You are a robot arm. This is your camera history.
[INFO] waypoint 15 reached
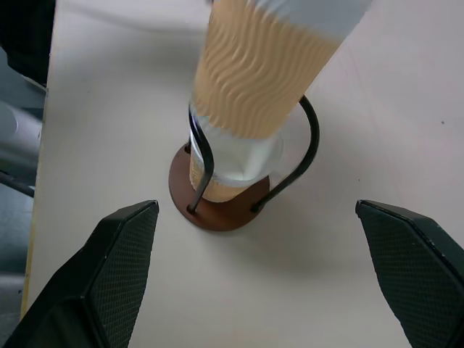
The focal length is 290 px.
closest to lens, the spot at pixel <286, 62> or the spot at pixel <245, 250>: spot at pixel <286, 62>
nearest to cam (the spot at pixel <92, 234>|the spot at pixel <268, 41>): spot at pixel <92, 234>
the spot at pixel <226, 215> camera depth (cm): 27.7
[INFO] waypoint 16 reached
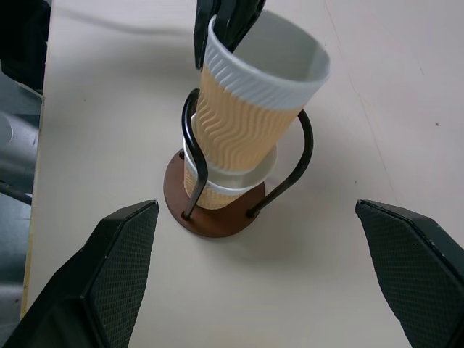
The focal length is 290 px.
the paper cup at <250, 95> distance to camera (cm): 13.2
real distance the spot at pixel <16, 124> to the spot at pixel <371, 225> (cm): 49.9
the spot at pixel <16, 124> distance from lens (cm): 42.3
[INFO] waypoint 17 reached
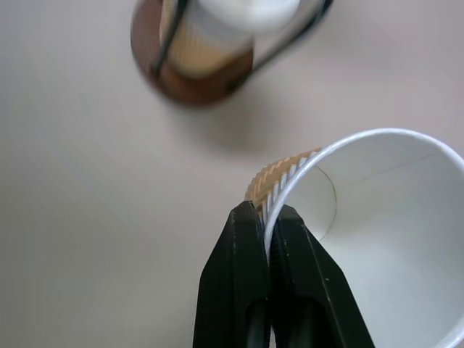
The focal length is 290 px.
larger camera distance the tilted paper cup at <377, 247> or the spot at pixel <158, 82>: spot at pixel <158, 82>
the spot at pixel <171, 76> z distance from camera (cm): 23.5
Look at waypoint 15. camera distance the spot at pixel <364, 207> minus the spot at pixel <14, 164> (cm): -31.3
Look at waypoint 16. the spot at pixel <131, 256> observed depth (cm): 7.8
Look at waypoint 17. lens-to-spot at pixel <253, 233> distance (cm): 6.8
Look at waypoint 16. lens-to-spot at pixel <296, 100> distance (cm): 13.7
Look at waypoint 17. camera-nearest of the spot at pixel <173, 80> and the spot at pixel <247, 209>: spot at pixel <247, 209>
